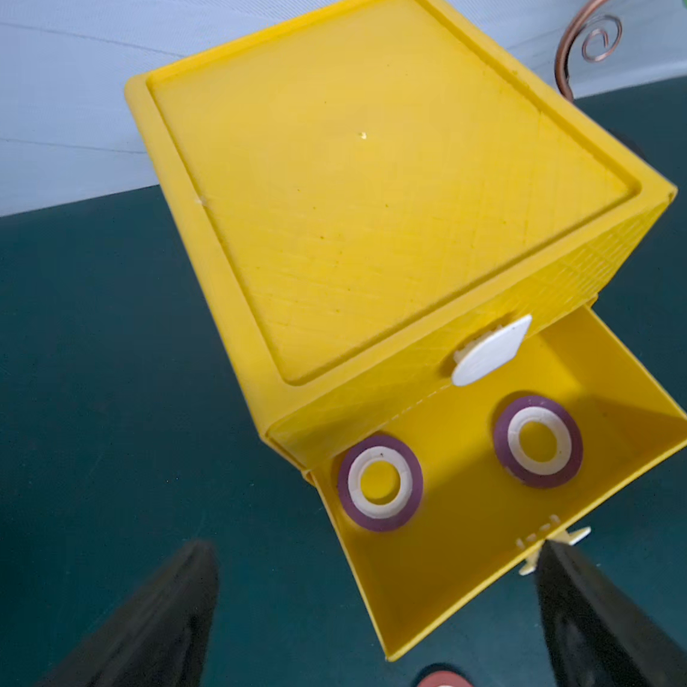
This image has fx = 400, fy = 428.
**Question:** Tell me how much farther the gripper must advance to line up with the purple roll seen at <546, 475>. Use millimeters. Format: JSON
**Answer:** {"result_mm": 118}

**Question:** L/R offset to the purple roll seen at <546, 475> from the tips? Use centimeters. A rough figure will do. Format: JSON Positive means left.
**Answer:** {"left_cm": -10}

